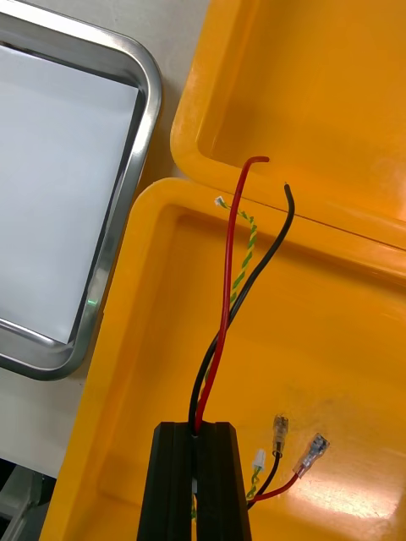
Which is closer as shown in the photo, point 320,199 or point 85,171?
point 320,199

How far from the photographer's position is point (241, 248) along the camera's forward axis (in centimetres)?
26.2

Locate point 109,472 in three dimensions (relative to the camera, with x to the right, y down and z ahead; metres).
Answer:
(-0.079, 0.185, 0.301)

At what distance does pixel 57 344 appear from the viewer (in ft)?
0.924

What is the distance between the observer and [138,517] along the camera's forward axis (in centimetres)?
29.8

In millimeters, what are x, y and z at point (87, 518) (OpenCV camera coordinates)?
(-92, 211, 280)

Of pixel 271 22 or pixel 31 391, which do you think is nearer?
pixel 271 22

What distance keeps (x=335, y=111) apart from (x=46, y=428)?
363mm

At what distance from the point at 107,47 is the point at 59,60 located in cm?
5.4

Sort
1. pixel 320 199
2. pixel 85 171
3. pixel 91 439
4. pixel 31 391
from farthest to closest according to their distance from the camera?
pixel 31 391
pixel 85 171
pixel 91 439
pixel 320 199

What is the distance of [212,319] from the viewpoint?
27.3cm

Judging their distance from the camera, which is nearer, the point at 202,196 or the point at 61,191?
the point at 202,196

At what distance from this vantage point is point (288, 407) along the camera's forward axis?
27.9 centimetres

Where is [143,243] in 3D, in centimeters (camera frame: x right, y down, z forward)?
(-3.2, -1.6, 20.2)

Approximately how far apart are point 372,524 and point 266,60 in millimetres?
393

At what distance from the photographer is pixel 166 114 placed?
0.834 ft

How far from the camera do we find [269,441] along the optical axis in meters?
0.284

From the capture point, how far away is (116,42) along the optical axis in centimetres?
21.8

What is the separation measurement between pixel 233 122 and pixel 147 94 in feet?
0.218

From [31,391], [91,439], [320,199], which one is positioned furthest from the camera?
[31,391]

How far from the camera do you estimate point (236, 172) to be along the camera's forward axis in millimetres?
192

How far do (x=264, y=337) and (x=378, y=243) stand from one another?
11.8 cm

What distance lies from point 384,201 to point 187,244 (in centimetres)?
15.3
